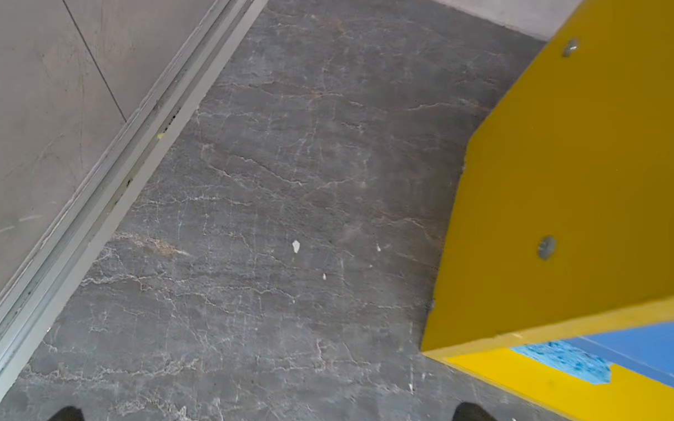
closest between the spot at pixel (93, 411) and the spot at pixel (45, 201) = spot at pixel (93, 411)
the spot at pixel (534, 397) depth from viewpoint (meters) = 0.297
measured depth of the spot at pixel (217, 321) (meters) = 0.284
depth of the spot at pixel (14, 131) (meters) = 0.257
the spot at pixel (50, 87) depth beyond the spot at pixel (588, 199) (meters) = 0.098
